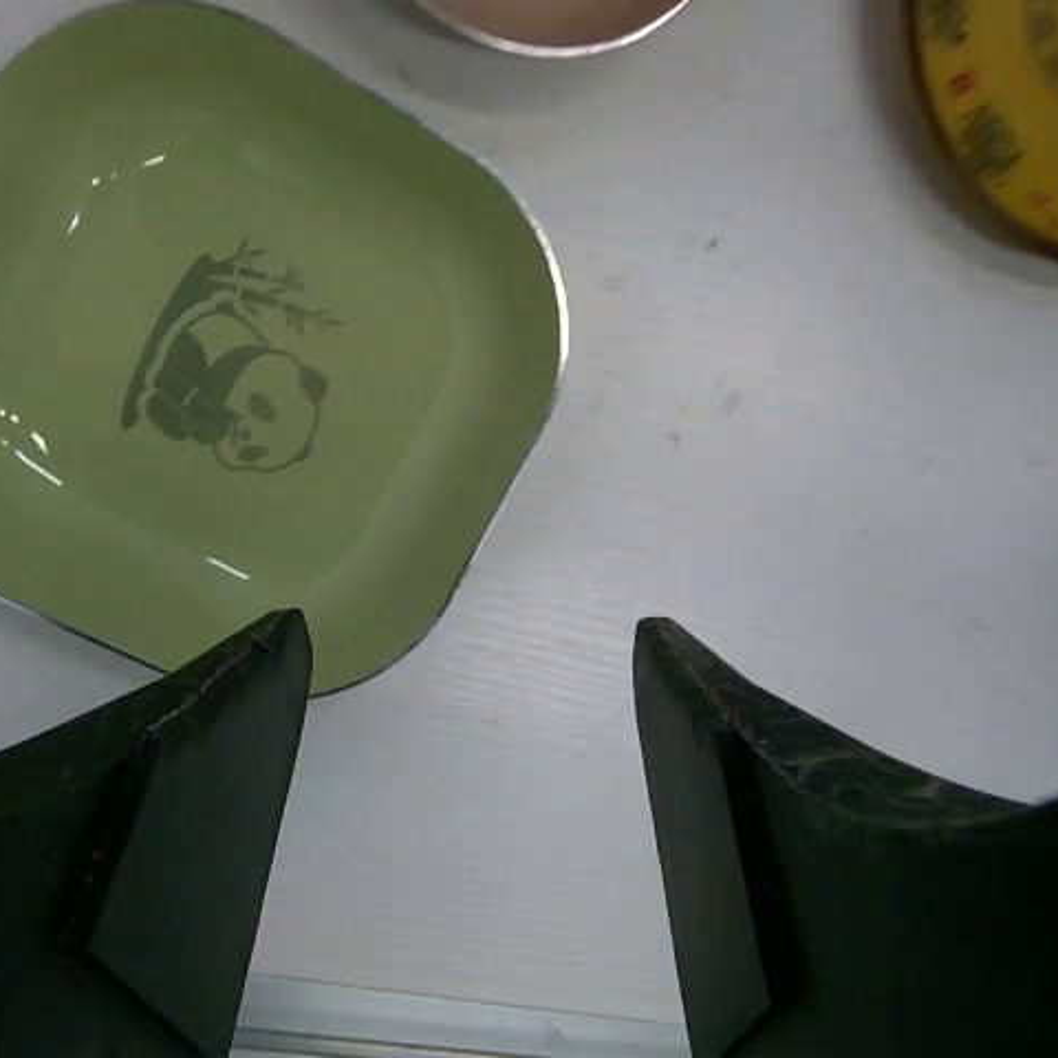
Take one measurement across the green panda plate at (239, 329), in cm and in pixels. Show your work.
Actual span ≈ 14.4 cm
Edge pixels: (76, 629), (350, 81)
Span in pixels = sqrt((350 - 76)^2 + (629 - 81)^2) = 613 px
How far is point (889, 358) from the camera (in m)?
0.254
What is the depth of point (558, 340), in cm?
20.5
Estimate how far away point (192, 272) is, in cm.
22.5
